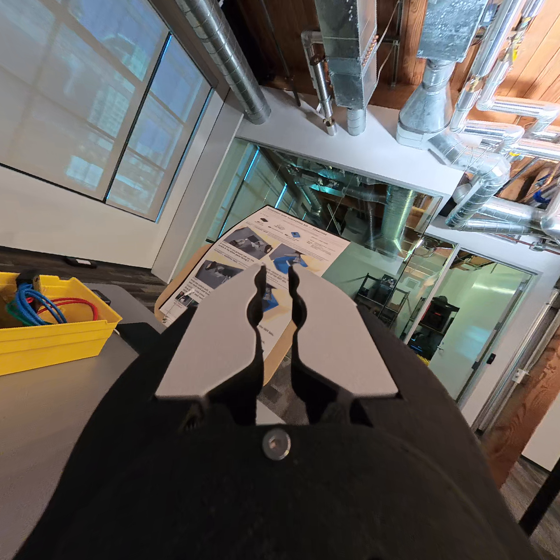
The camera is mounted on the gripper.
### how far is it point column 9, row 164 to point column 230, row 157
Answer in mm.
2406 mm

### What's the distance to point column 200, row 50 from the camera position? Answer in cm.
285.0 cm

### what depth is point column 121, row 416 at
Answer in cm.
5.9 cm

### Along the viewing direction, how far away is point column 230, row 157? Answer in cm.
362.3 cm

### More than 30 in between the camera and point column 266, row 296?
No

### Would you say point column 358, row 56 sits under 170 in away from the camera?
Yes

